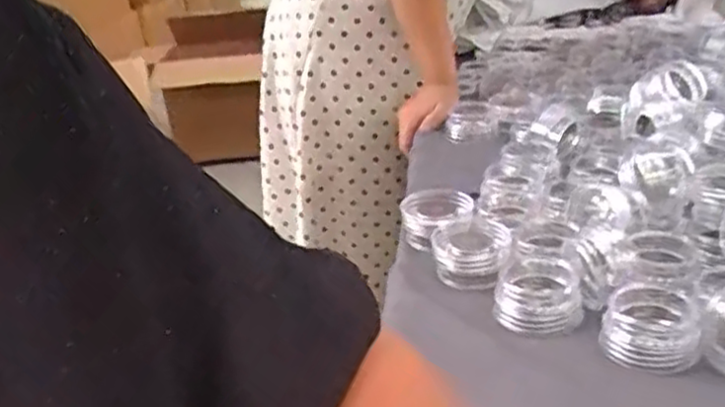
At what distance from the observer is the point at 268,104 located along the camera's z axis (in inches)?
42.15

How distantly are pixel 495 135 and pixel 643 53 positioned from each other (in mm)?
230

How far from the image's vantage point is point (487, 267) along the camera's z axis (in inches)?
23.46

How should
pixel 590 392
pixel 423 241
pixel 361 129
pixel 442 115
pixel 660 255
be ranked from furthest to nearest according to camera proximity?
1. pixel 361 129
2. pixel 442 115
3. pixel 423 241
4. pixel 660 255
5. pixel 590 392

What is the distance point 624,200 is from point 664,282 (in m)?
0.09

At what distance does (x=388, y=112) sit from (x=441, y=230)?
0.41 m

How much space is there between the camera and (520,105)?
2.923 feet

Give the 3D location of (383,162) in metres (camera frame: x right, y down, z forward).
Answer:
(0.030, -0.057, 1.050)

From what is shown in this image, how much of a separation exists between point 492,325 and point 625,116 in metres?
0.33

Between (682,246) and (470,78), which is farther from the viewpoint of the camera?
(470,78)

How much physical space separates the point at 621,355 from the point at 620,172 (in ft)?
0.68

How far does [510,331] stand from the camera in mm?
546

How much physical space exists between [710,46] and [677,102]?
171mm

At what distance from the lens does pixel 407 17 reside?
2.995 ft

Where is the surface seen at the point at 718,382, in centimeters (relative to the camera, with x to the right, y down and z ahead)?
(22.6, 11.4, 47.9)

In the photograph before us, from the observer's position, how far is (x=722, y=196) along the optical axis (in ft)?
1.89

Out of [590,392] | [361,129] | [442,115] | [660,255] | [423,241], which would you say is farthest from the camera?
[361,129]

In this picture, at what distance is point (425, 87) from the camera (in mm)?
957

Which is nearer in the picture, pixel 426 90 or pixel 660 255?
pixel 660 255

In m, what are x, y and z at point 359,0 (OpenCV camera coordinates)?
(-0.004, -0.251, 0.933)

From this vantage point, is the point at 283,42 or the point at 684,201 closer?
the point at 684,201

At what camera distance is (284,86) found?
3.366ft

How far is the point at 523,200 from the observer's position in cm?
68.8
